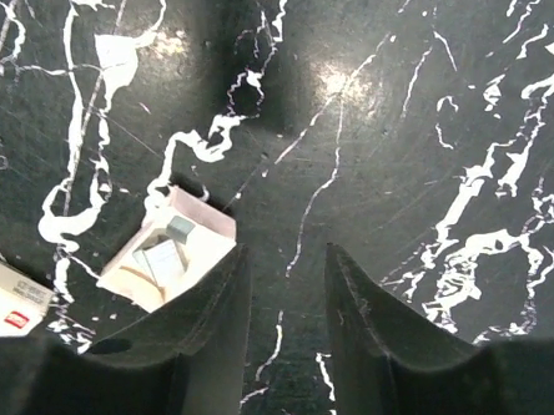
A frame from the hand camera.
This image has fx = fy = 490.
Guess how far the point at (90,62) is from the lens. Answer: Roughly 16.2 cm
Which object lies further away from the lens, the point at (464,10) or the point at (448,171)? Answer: The point at (448,171)
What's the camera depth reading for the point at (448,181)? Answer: Roughly 20.0 cm
